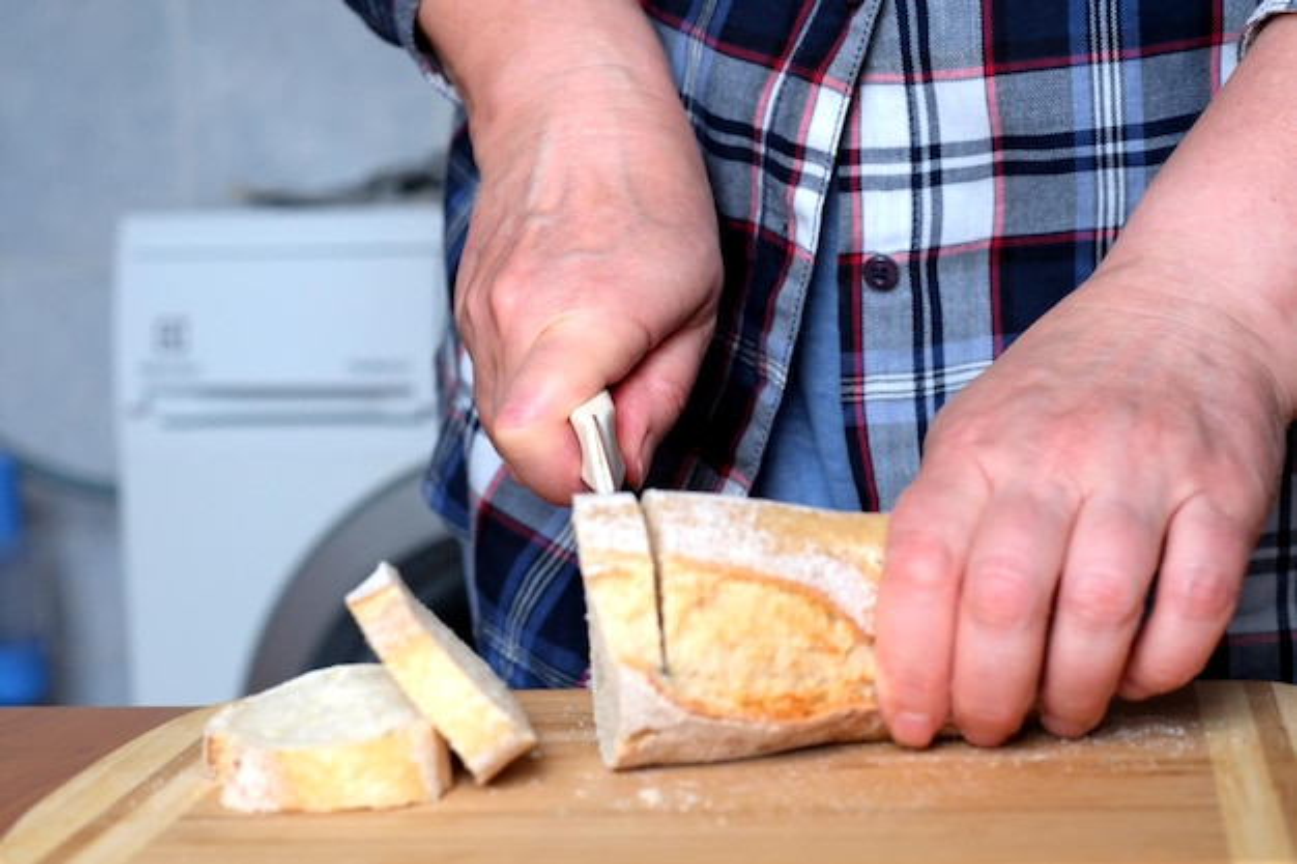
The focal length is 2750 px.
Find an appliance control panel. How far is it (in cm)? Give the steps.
Pixel: (280, 313)
Edge pixels: (114, 322), (446, 305)
Size in pixels = √((446 - 114)² + (322 - 305)²) = 332 px
Actual size ≈ 28.4 cm
Depth = focal length × actual size / size in pixels = 2750 × 28.4 / 332 = 235.2 cm
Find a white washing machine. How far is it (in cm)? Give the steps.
Pixel: (272, 438)
Edge pixels: (235, 695), (305, 214)
Size in pixels = √((305 - 235)² + (695 - 214)²) = 486 px
Actual size ≈ 41.7 cm
Depth = focal length × actual size / size in pixels = 2750 × 41.7 / 486 = 236.0 cm
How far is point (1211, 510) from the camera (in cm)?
118.4
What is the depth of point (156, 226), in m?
2.383
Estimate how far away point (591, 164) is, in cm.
139.1
